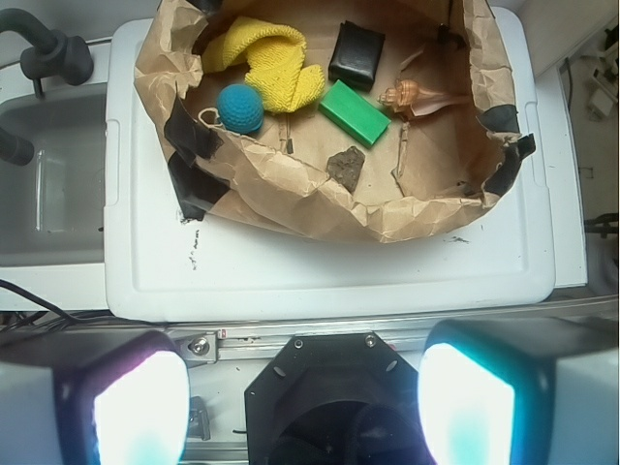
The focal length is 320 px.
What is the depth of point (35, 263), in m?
0.301
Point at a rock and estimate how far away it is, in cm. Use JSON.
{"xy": [346, 167], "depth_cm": 27.4}
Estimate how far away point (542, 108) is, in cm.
30.5
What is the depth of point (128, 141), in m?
0.297
